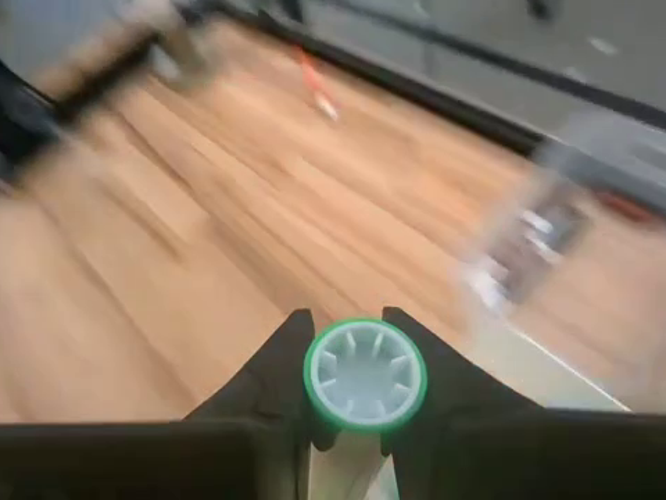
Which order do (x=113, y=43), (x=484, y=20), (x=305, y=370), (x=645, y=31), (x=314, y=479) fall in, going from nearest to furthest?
1. (x=305, y=370)
2. (x=314, y=479)
3. (x=113, y=43)
4. (x=645, y=31)
5. (x=484, y=20)

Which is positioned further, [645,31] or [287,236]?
[645,31]

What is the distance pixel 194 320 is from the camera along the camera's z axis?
1.414 ft

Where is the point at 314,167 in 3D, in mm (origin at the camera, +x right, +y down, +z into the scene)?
(-22, -93, 506)

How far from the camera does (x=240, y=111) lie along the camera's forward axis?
576mm

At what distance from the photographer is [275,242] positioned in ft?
1.516

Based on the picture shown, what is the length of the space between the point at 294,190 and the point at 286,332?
41.3 cm

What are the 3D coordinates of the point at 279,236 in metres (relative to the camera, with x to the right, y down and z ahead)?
(-0.056, -0.014, 0.464)

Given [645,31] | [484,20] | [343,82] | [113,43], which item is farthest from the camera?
[484,20]

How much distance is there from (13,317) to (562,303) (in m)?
0.553

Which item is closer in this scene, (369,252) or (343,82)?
(369,252)

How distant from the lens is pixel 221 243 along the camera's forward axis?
1.554ft

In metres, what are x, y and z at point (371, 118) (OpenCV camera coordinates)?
(0.043, -0.152, 0.528)

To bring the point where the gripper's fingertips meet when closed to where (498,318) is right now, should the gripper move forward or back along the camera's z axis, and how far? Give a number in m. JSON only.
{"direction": "forward", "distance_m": 0.269}

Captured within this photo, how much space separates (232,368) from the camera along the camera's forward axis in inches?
15.72

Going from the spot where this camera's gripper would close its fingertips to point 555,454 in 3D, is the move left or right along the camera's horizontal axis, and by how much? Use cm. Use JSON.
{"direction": "right", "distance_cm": 1.8}

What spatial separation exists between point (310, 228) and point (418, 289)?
128 millimetres

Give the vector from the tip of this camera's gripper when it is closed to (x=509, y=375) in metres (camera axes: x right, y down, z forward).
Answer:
(0.122, 0.069, 0.216)

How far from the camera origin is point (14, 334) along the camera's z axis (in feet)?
1.511

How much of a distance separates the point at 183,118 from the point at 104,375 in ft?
1.135

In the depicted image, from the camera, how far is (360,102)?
546mm

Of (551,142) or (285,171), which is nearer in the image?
(551,142)

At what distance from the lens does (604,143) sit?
377 millimetres

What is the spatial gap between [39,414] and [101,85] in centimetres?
48.0

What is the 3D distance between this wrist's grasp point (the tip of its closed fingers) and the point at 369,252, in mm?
329

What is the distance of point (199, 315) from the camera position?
0.433 m

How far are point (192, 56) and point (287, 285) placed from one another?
0.390 metres
